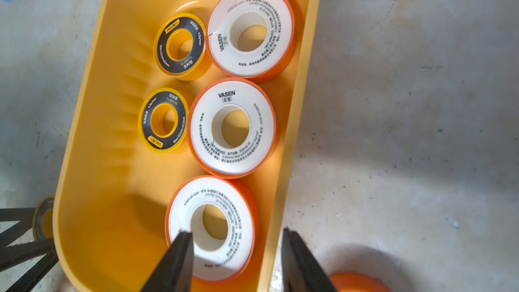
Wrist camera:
Estimate, in the real 3D scene, the distance from the orange-rimmed sealing tape at (x=230, y=161) to the black-and-yellow spool at (x=183, y=61). Answer in metres.
Answer:
They're about 0.093 meters apart.
Planning a pinch grasp: is the orange-rimmed sealing tape at (x=230, y=161) narrower than the 0.04 meters finger gap? Answer yes or no.
Answer:
no
